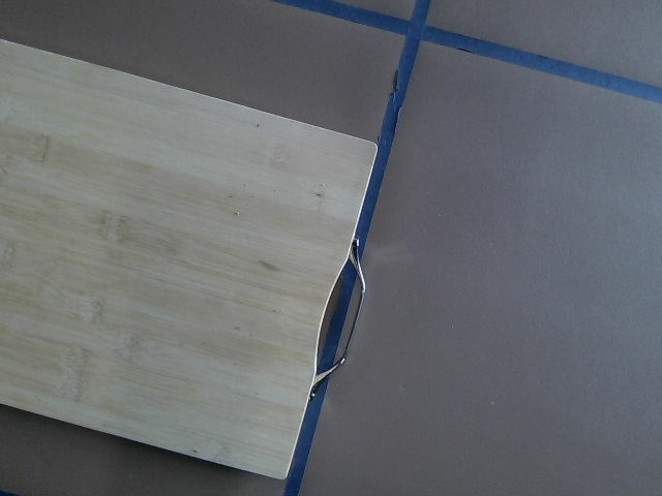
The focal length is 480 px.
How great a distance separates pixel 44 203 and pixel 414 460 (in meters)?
0.316

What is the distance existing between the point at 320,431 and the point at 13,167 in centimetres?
28.1

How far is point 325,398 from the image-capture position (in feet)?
1.125

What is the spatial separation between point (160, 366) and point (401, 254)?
0.608ft

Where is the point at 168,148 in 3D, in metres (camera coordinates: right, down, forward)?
(-0.112, -0.067, 0.326)

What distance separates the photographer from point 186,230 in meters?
0.328

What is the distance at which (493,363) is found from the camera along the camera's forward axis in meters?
0.343

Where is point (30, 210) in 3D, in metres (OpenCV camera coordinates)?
(-0.207, -0.025, 0.327)

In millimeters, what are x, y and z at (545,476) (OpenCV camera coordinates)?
(155, 167, 346)

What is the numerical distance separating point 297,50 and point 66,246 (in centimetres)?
21.0

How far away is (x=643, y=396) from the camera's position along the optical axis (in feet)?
1.130

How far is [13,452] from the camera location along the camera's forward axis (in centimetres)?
34.2

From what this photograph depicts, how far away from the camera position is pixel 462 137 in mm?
337

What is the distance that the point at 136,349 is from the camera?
1.087 ft

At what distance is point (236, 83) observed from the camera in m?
0.336

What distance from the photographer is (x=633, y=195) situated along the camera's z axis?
0.339 m

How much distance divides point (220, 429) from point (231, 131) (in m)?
0.206

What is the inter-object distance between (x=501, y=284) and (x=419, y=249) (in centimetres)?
6.4
